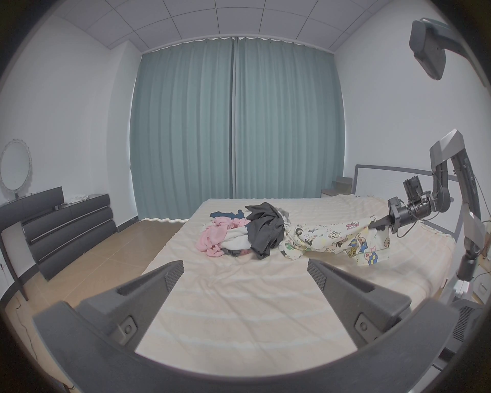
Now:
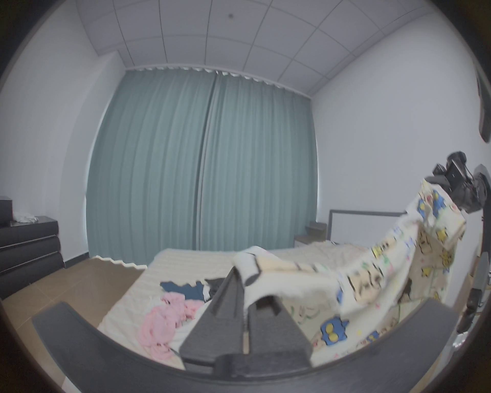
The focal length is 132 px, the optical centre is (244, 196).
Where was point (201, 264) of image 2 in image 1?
[239, 206]
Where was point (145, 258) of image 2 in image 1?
[189, 212]
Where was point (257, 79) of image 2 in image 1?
[274, 39]
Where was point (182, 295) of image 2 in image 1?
[229, 218]
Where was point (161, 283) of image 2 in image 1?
[211, 214]
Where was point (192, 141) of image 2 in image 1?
[221, 106]
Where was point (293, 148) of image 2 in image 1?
[318, 104]
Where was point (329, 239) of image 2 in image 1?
[354, 192]
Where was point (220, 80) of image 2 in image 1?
[238, 45]
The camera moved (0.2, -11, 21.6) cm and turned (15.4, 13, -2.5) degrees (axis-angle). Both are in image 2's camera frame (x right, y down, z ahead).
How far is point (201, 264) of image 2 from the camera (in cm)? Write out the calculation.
In image 1: (239, 206)
Lens distortion: too large to triangulate
Depth ≈ 91.3 cm
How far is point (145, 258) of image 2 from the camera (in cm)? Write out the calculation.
In image 1: (189, 212)
Lens distortion: too large to triangulate
Depth ≈ 127.6 cm
